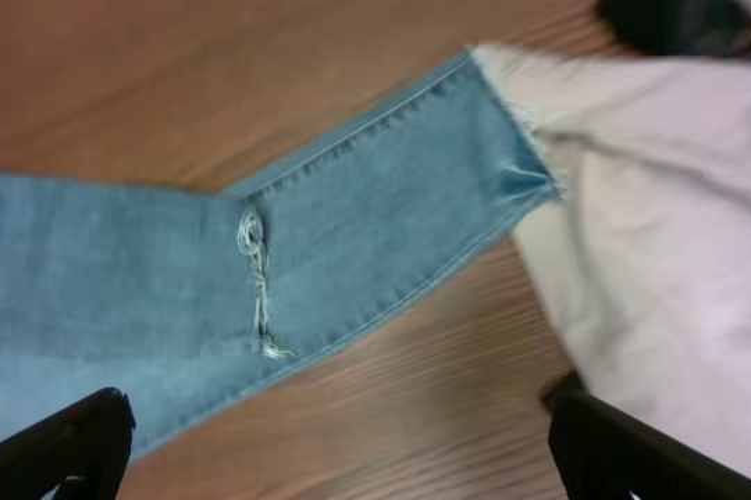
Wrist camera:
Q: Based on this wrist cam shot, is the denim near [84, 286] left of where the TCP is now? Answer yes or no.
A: yes
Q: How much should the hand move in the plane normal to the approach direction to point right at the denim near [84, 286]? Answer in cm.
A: 23.7 cm to the left and 13.1 cm down
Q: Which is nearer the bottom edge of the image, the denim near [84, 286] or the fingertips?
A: the fingertips
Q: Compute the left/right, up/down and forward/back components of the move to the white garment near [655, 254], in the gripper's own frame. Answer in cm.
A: 20.8 cm to the right, 5.6 cm down and 19.8 cm forward
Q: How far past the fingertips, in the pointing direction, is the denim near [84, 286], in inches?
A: 11.2 in
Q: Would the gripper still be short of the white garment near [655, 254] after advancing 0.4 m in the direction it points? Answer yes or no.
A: no
